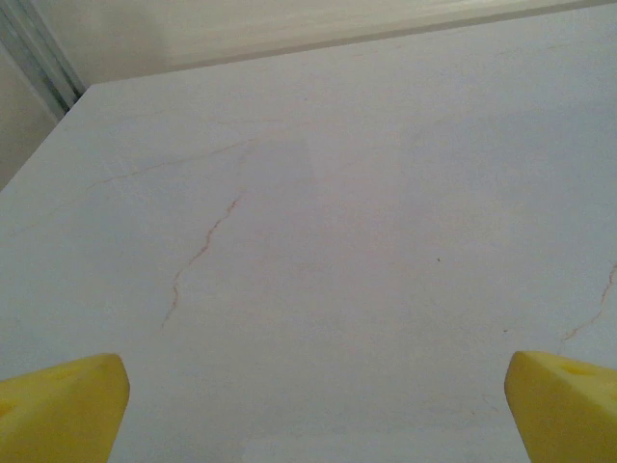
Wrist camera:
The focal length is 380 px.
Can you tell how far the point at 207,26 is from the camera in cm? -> 40.1 cm
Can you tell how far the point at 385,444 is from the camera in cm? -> 14.2 cm
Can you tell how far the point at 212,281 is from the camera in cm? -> 21.0 cm
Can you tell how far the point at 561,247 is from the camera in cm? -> 18.7 cm
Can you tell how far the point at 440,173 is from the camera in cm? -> 23.8 cm
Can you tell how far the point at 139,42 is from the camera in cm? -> 41.4 cm
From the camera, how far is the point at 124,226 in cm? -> 25.5 cm
